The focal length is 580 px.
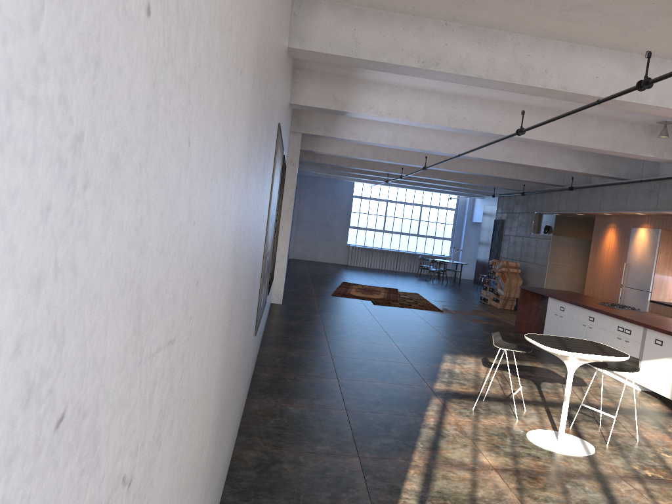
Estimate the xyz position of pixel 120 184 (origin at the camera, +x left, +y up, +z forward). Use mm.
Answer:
(339, 114, 820)

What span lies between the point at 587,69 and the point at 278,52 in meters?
3.54

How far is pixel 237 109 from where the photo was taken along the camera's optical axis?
7.01 ft

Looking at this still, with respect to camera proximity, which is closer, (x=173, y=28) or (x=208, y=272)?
(x=173, y=28)

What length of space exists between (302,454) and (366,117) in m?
5.88

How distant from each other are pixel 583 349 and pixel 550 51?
310 cm

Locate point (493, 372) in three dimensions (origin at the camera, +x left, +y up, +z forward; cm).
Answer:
(-186, -150, 810)

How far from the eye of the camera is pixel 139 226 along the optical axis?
95cm

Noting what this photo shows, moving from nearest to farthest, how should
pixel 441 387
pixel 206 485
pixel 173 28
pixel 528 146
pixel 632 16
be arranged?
pixel 173 28 < pixel 206 485 < pixel 632 16 < pixel 441 387 < pixel 528 146

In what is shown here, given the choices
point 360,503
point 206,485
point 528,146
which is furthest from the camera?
point 528,146

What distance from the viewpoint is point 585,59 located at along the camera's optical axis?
6.11 metres

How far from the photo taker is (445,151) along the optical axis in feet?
39.0

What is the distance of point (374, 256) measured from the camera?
24.9 metres

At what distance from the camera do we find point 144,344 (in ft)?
3.54

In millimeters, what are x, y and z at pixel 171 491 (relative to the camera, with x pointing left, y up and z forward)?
(525, -632, 1616)

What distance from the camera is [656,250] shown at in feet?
37.0

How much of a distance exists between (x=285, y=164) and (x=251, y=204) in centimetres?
682

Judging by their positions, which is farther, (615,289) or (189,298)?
(615,289)

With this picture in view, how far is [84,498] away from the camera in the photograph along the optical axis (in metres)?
0.82

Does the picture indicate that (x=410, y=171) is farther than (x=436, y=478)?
Yes

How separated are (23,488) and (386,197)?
81.2 ft

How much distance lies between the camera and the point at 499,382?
7.57 metres

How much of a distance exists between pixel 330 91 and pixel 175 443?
7.75 metres
